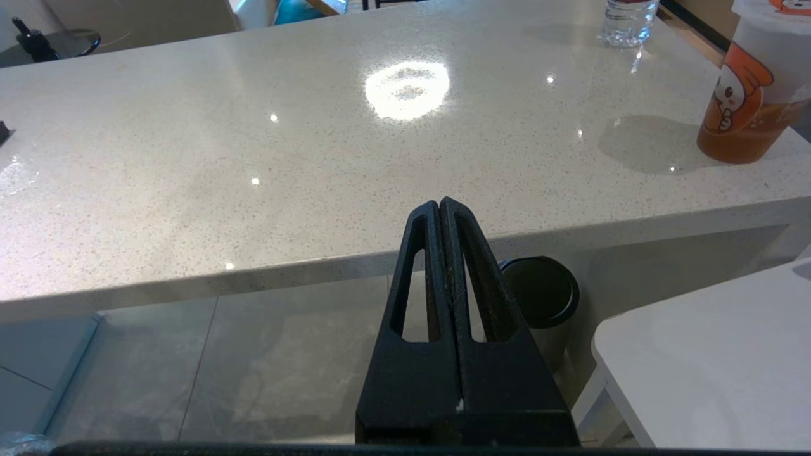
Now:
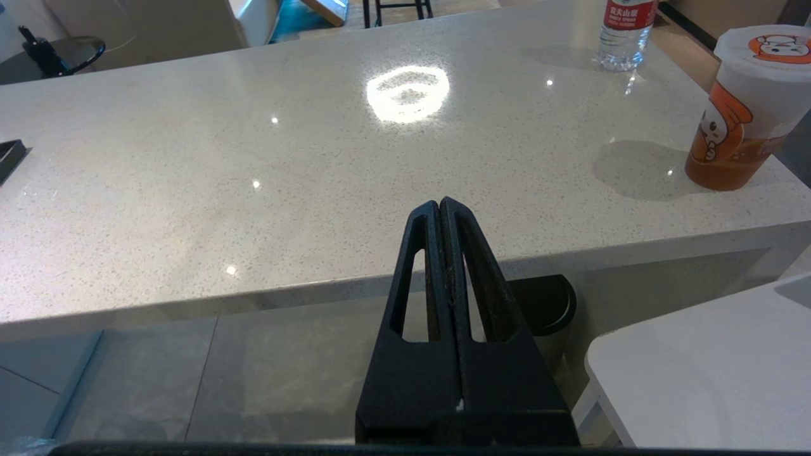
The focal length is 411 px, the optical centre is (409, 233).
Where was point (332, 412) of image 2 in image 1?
[329, 409]
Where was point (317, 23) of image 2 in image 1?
[315, 16]
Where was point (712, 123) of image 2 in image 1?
[728, 88]
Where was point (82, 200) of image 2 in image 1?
[64, 181]
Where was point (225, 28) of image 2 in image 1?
[222, 21]
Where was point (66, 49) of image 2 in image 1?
[61, 42]
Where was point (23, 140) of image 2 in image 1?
[6, 122]
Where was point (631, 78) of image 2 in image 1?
[637, 54]
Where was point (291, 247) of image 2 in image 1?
[280, 225]
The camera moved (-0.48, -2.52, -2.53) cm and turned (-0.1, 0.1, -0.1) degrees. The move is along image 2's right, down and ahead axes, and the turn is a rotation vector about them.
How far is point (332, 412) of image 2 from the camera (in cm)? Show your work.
Same point in image 1: (329, 409)
Lens distortion: small
With the camera's turn undone = (329, 409) rotated by (0.1, -0.1, 0.1) degrees = (328, 408)
Disparity in x = 328 - 332 = -4 px, too small to triangulate
Depth by eye ~ 114.6 cm
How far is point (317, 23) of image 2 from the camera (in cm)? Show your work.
Same point in image 1: (315, 16)
Lens distortion: small
With the camera's turn undone = (315, 16) rotated by (0.1, -0.1, 0.1) degrees = (315, 15)
Disparity in y = 15 - 23 = -8 px, too small to triangulate
Depth by eye ~ 285.5 cm
